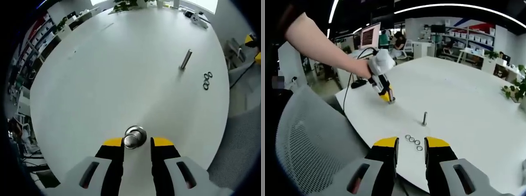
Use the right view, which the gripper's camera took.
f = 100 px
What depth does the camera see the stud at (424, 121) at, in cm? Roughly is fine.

30 cm

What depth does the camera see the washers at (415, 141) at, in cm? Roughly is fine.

26 cm

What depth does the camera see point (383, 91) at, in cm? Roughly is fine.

36 cm

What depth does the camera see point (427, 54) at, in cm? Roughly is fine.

367 cm

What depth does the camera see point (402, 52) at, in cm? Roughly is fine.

267 cm

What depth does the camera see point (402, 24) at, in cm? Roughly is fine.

494 cm

